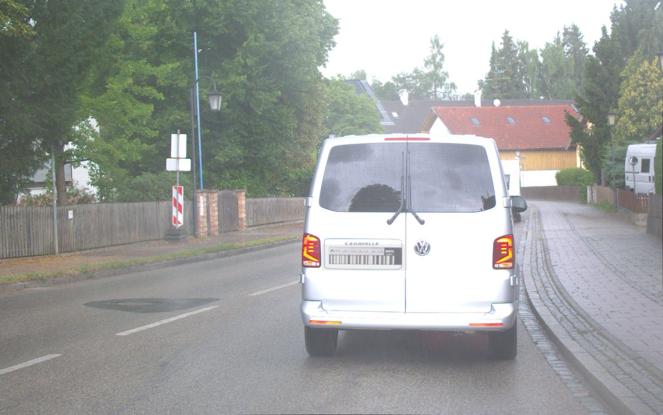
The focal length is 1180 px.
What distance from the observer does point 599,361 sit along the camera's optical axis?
967 cm

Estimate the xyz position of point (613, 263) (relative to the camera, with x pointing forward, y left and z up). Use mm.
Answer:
(20941, -5031, -1052)

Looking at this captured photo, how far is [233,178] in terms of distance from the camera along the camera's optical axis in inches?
1593

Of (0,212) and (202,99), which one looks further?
(202,99)

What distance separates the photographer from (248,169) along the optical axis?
41378 mm

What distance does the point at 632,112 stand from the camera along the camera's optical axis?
52.7m

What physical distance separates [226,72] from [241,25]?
1868 mm

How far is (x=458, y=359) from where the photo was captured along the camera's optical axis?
373 inches

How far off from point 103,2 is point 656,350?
1474 cm

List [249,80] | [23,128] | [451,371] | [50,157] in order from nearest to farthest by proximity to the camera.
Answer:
[451,371], [23,128], [50,157], [249,80]

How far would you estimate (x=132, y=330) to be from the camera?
12518 millimetres

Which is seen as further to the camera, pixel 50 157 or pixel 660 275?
pixel 50 157

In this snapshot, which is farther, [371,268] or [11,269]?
[11,269]

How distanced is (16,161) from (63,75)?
6.32 feet

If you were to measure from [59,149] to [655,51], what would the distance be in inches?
1428

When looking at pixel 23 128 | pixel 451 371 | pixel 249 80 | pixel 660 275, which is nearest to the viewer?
pixel 451 371

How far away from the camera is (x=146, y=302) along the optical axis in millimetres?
15256

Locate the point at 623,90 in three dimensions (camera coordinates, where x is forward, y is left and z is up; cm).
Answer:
(5521, -1372, 522)

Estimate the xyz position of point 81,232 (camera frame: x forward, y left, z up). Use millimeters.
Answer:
(25069, 5251, -619)

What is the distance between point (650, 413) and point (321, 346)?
296 centimetres

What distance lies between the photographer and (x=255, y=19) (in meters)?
39.8

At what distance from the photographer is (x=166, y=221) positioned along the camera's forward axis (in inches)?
1220

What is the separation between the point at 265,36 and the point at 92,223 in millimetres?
16115
